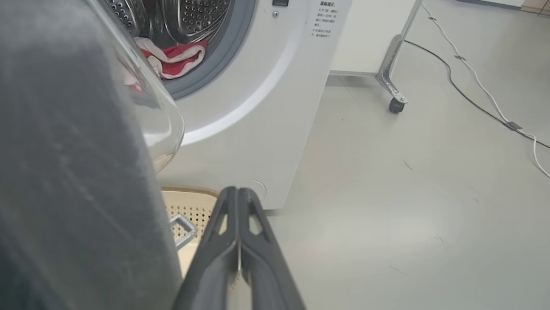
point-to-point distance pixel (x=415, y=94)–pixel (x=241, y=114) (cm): 107.1
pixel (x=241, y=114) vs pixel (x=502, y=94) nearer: pixel (x=241, y=114)
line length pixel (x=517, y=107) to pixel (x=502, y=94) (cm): 9.9
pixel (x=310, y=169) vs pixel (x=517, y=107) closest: pixel (x=310, y=169)
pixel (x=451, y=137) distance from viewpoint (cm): 112.0
